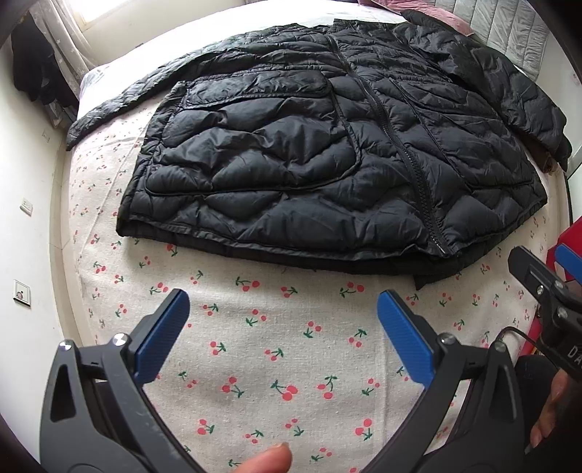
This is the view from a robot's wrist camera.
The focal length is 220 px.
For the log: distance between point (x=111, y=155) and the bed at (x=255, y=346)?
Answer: 317 mm
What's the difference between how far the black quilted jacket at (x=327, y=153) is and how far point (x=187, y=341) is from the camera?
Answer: 44 mm
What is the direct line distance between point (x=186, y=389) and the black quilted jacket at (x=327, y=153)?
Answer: 217 mm
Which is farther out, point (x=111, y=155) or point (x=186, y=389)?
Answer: Point (x=111, y=155)
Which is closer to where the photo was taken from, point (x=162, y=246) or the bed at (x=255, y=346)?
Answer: The bed at (x=255, y=346)
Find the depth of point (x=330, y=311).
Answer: 147 mm
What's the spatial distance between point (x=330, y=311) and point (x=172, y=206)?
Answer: 153 mm
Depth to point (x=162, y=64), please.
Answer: 447 mm
